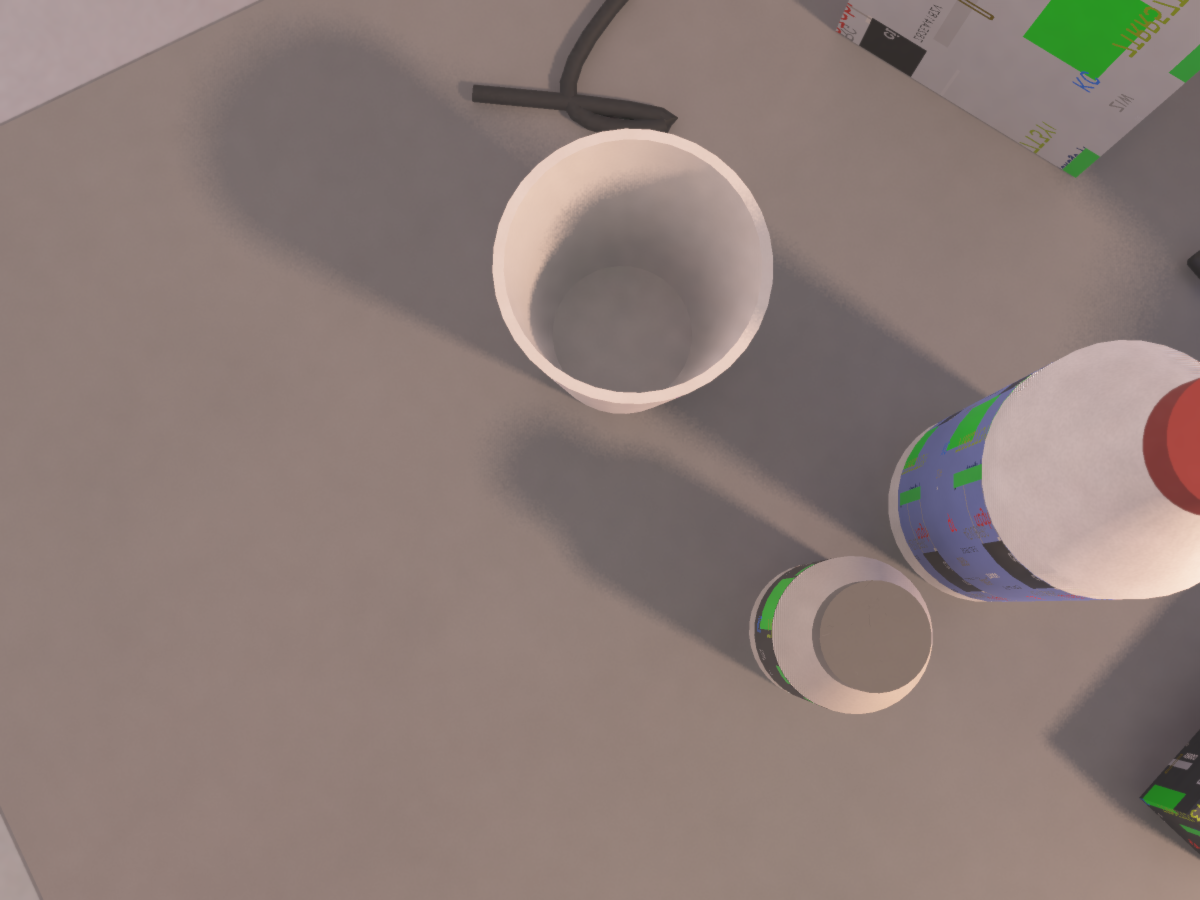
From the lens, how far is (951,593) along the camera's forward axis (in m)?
0.479

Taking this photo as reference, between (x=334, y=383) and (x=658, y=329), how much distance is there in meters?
0.111

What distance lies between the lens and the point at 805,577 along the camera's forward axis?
41.6 centimetres

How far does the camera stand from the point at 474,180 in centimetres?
49.8

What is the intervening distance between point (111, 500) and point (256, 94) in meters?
0.148

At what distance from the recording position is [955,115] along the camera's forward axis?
0.503m

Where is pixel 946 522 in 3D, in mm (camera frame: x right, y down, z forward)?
(100, 21, 416)

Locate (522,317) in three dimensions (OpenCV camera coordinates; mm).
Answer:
(-22, -38, 411)

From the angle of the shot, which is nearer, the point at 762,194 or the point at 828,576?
the point at 828,576

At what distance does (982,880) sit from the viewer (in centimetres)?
47.5

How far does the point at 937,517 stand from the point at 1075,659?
98 mm

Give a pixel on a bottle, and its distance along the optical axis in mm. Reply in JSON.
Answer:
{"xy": [842, 633], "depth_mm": 386}

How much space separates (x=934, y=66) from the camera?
48.7cm

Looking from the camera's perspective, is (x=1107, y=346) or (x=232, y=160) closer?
(x=1107, y=346)

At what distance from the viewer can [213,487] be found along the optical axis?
485 millimetres

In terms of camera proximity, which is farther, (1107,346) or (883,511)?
(883,511)

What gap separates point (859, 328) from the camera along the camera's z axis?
1.622ft

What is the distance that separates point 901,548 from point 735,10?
7.69 inches
